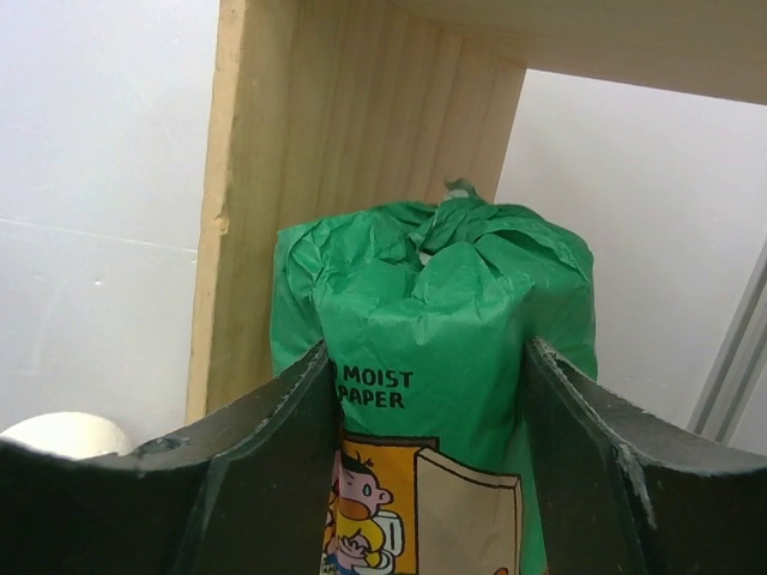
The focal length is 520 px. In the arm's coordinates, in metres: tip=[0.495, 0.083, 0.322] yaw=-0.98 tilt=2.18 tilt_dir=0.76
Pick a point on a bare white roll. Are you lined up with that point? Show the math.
Bare white roll: pixel (68, 434)
Spot straight below the gripper: (434, 348)
Error right in the picture ≈ -0.232 m
Error up in the picture ≈ 0.193 m (measured parallel to the ground, though from here the point appears below the landing spot)
Picture right, in the arm's axes = (cos(yaw), sin(yaw)) = (cos(-0.98), sin(-0.98)) = (0.557, -0.830)
Picture up, in the arm's axes = (-sin(yaw), cos(yaw)) = (0.830, 0.557)
Move = error right × picture right + error up × picture up = -0.232 × (0.557, -0.830) + 0.193 × (0.830, 0.557) = (0.031, 0.300) m
New position = tip + move = (0.495, 0.083) + (0.031, 0.300) = (0.526, 0.383) m
Distance to move = √(0.031² + 0.300²) = 0.302 m
Lined up (within 0.02 m)? 0.302 ≥ 0.02, so no
